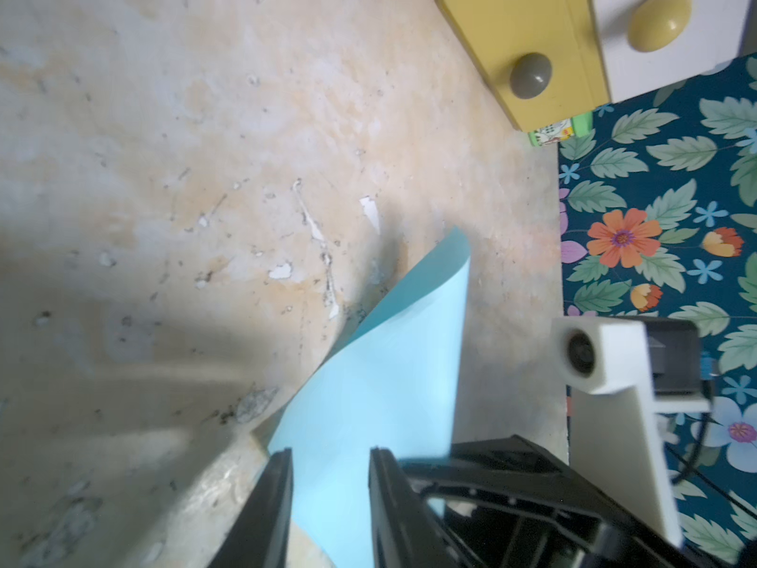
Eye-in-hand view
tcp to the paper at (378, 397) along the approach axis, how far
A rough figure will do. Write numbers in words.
four centimetres

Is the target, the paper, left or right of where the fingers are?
right

